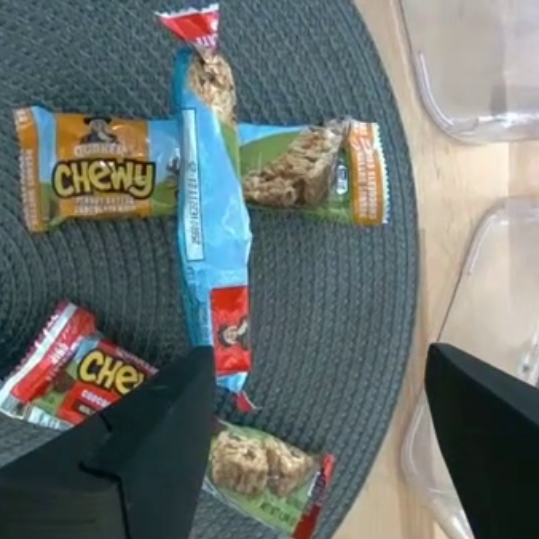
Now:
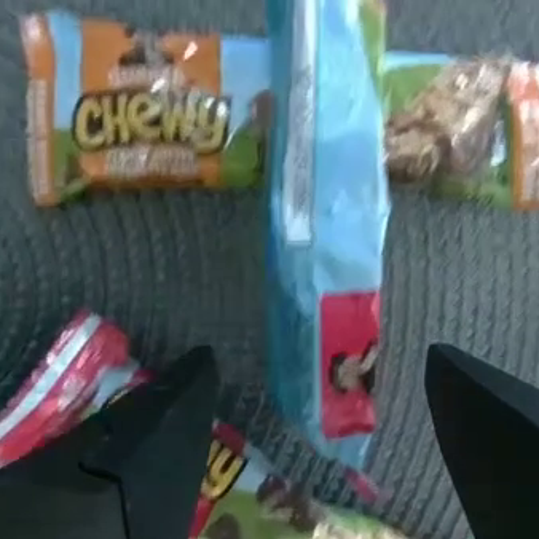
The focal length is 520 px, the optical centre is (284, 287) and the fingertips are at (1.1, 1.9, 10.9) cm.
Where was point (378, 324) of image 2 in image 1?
[247, 306]
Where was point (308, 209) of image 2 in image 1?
[200, 241]
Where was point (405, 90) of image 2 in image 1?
[272, 151]
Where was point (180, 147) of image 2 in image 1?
[124, 195]
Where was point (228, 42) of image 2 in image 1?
[153, 125]
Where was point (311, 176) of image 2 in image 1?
[200, 222]
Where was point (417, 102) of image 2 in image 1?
[280, 159]
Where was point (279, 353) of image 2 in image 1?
[190, 324]
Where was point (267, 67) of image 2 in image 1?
[177, 143]
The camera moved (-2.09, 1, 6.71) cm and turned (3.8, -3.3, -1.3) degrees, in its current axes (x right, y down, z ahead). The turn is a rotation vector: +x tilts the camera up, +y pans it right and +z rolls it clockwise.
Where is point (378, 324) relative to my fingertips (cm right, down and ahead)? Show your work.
In image 1: (247, 306)
Lens distortion: small
Without the rotation = (247, 306) rotated by (-3.8, 3.3, 1.3) degrees = (276, 340)
Disparity in x = 276 - 378 = -102 px
Pixels from centre = 276 - 284 = -8 px
Depth = (focal length * move right - pixels from centre * move ahead) / disparity = (520 * (-2.09) - (-8) * 6.71) / (-102) = (-1086.8 - (-53.68)) / (-102) = -1033.12 / (-102) = 10.1 cm
Right of the camera = (x - centre x) * depth / focal length = (378 - 284) * 10.1 / 520 = 1.8 cm
Down from the camera = (y - centre y) * depth / focal length = (324 - 287) * 10.1 / 520 = 0.7 cm
Offset = (right, down, depth) - fingertips = (1.8, 0.7, 10.1) - (1.1, 1.9, 10.9) = (0.7, -1.2, -0.8) cm
Between the fingers? maybe
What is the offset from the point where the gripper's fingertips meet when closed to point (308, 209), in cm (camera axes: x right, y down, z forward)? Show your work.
In image 1: (200, 241)
Lens distortion: small
Without the rotation = (200, 241) rotated by (-3.8, 3.3, 1.3) degrees = (231, 274)
Disparity in x = 231 - 308 = -77 px
Pixels from centre = 231 - 284 = -53 px
Depth = (focal length * move right - pixels from centre * move ahead) / disparity = (520 * (-2.09) - (-53) * 6.71) / (-77) = (-1086.8 - (-355.63)) / (-77) = -731.17 / (-77) = 9.5 cm
Right of the camera = (x - centre x) * depth / focal length = (308 - 284) * 9.5 / 520 = 0.4 cm
Down from the camera = (y - centre y) * depth / focal length = (209 - 287) * 9.5 / 520 = -1.4 cm
Offset = (right, down, depth) - fingertips = (0.4, -1.4, 9.5) - (1.1, 1.9, 10.9) = (-0.7, -3.3, -1.4) cm
Between the fingers? no
